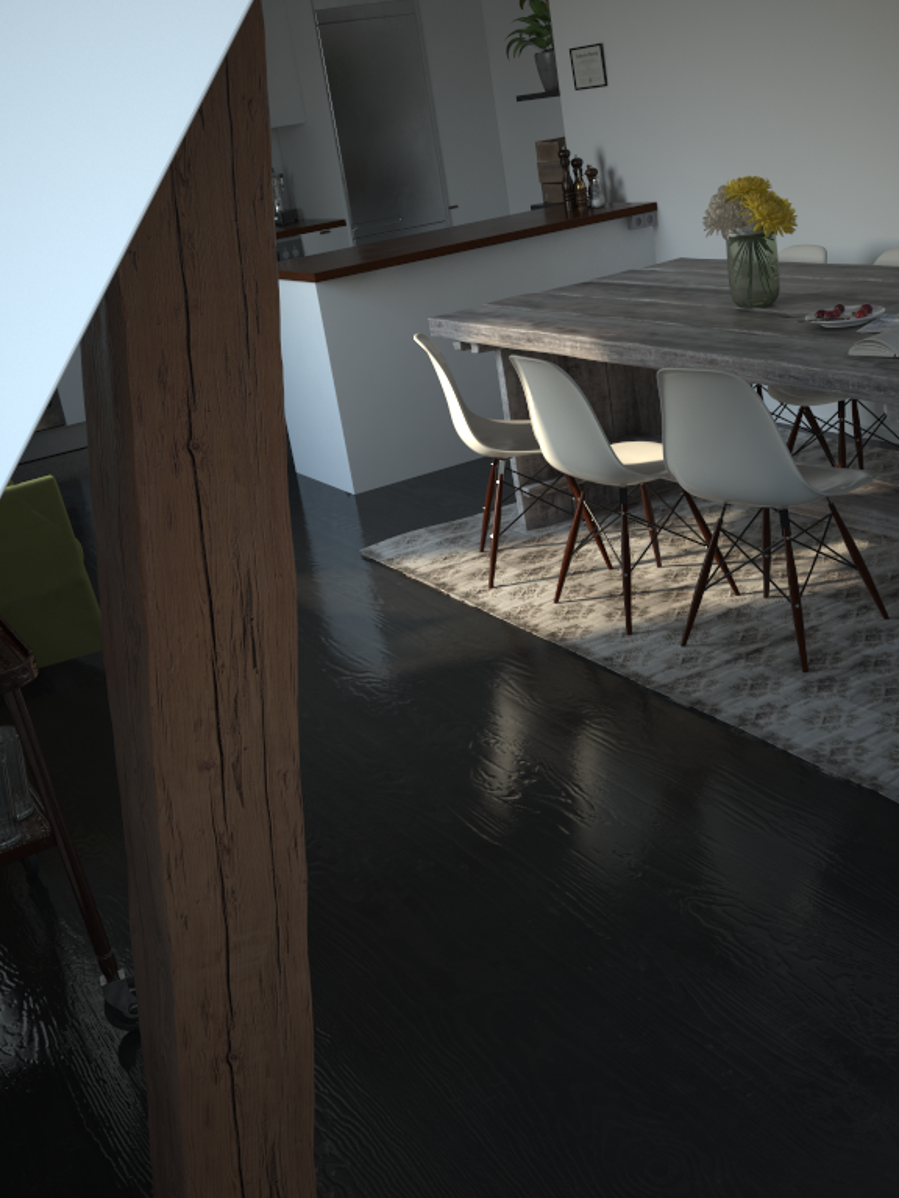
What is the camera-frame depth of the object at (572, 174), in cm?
631.5
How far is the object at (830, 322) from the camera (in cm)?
359.3
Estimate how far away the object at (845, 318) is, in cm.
362.6
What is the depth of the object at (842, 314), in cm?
363.7
